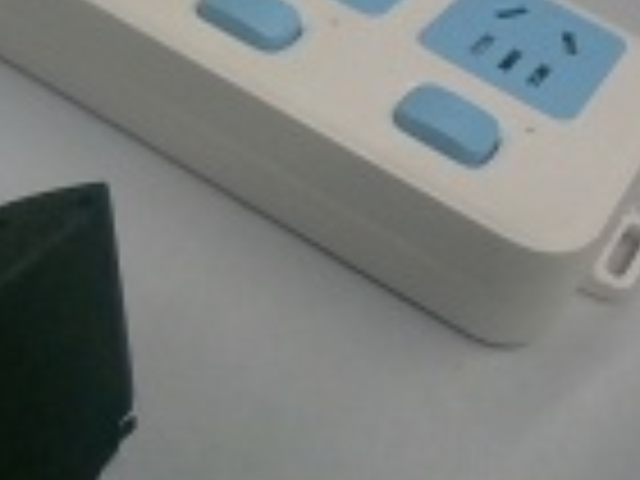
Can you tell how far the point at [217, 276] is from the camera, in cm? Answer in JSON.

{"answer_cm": 18.2}

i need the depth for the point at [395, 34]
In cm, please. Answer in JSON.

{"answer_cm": 18.6}

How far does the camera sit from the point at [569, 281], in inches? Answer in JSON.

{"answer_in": 6.5}

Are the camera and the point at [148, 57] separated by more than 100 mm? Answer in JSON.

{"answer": true}

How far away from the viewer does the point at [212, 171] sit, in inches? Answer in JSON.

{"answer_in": 7.5}

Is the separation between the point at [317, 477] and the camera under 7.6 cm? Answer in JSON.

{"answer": false}

